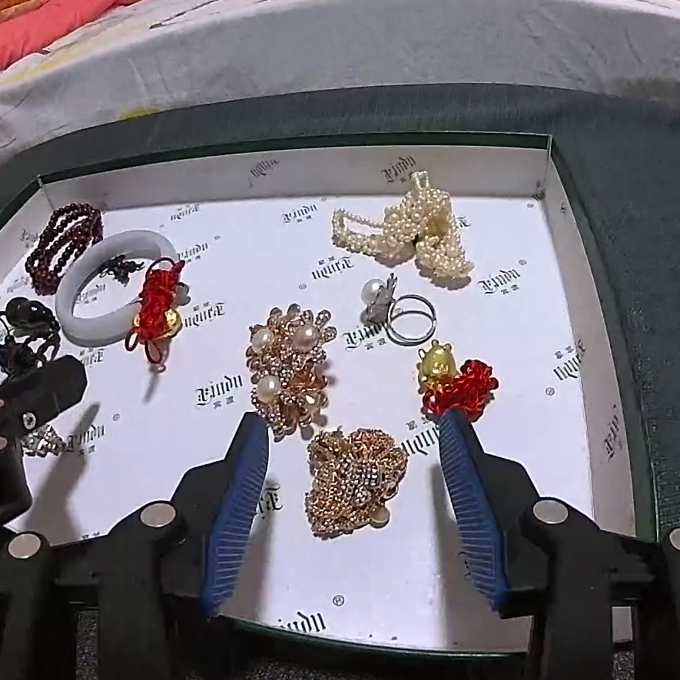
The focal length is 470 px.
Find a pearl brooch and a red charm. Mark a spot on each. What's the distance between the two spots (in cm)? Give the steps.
Pearl brooch: pixel (418, 227), depth ≈ 19.9 cm
Red charm: pixel (473, 386), depth ≈ 14.3 cm
Offset across the image ≈ 6.0 cm
Depth offset = 19.9 − 14.3 = 5.6 cm
Total distance = √(offset across the image² + depth offset²) = √(6.0² + 5.6²) = 8.2 cm
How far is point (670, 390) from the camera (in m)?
0.14
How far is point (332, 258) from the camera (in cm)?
21.1
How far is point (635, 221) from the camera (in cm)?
21.6
